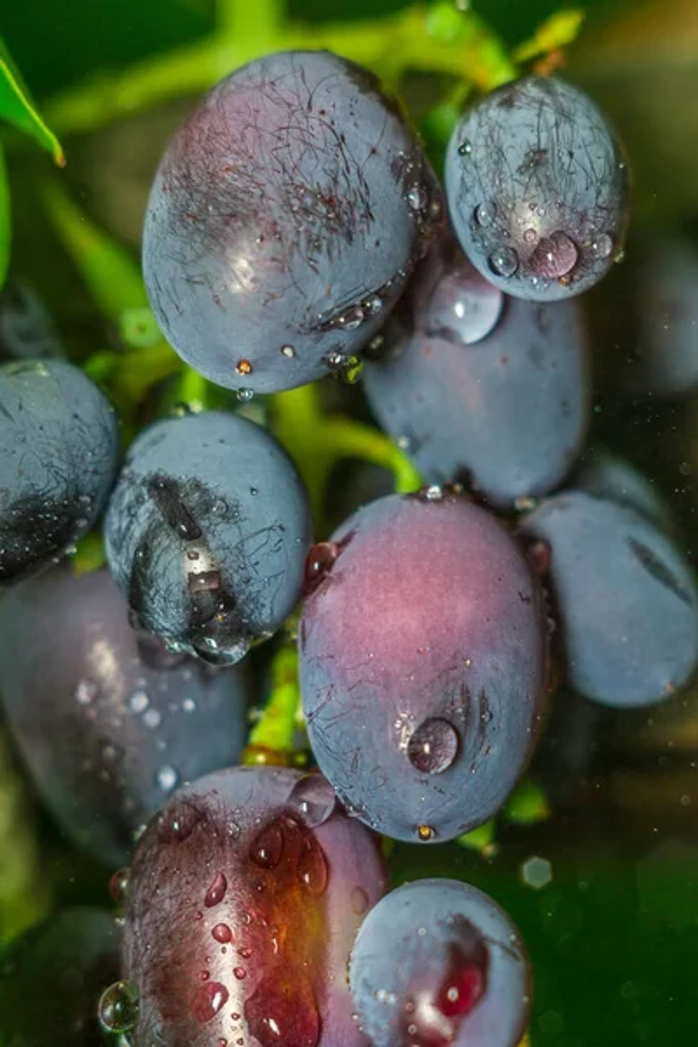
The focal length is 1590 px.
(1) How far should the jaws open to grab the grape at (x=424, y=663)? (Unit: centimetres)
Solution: I'd estimate 1.5 centimetres.
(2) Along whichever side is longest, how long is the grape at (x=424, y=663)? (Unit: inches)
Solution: It measures roughly 0.9 inches.
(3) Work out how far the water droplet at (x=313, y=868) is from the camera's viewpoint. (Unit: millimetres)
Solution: Looks like 104 millimetres.
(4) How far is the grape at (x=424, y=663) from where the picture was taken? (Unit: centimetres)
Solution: Roughly 9.8 centimetres.
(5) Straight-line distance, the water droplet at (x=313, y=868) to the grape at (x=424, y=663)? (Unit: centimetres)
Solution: It comes to 1.7 centimetres.
